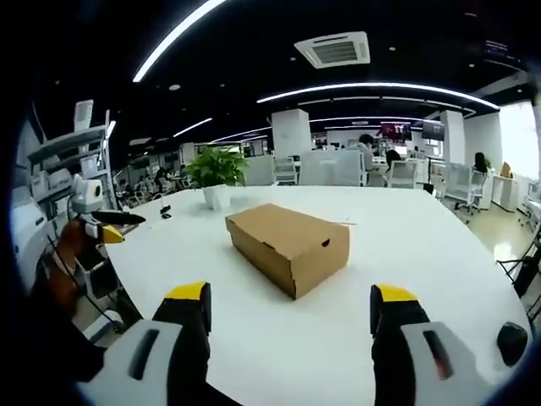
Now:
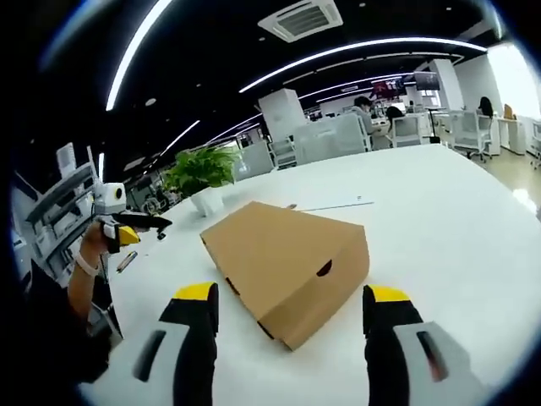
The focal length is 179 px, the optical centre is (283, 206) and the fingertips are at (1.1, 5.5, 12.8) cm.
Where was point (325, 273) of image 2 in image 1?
[325, 245]
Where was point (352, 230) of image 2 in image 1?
[341, 229]
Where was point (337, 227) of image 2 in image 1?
[333, 226]
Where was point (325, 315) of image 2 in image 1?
[315, 282]
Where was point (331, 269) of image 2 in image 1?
[327, 246]
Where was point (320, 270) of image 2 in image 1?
[323, 242]
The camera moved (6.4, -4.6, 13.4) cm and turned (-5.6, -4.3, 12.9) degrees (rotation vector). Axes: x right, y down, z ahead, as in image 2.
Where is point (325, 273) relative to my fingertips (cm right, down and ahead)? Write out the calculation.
Same point in image 1: (325, 245)
Lens distortion: small
With the camera's turn undone = (325, 245) rotated by (5.6, 4.3, -12.9) degrees = (344, 216)
Disparity in y = 216 - 273 = -57 px
Pixels from centre = 216 - 206 = 10 px
Depth = (focal length * move down - pixels from centre * move ahead) / disparity = (179 * (-4.6) - 10 * 13.4) / (-57) = (-823.4 - 134) / (-57) = -957.4 / (-57) = 16.8 cm
Right of the camera ≈ 4.2 cm
Down from the camera ≈ 6.7 cm
From the fingertips = (right, down, depth) - fingertips = (4.2, 6.7, 16.8) - (1.1, 5.5, 12.8) = (3.1, 1.2, 4.0) cm
Between the fingers? no
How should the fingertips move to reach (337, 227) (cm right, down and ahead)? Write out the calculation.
Same point in image 1: (333, 226)
Lens distortion: small
With the camera's turn undone = (333, 226) rotated by (5.6, 4.3, -12.9) degrees = (349, 195)
Disparity in y = 195 - 227 = -32 px
Pixels from centre = 195 - 206 = -11 px
Depth = (focal length * move down - pixels from centre * move ahead) / disparity = (179 * (-4.6) - (-11) * 13.4) / (-32) = (-823.4 - (-147.4)) / (-32) = -676 / (-32) = 21.1 cm
Right of the camera ≈ 6.6 cm
Down from the camera ≈ 2.6 cm
From the fingertips = (right, down, depth) - fingertips = (6.6, 2.6, 21.1) - (1.1, 5.5, 12.8) = (5.5, -2.9, 8.3) cm
Between the fingers? no
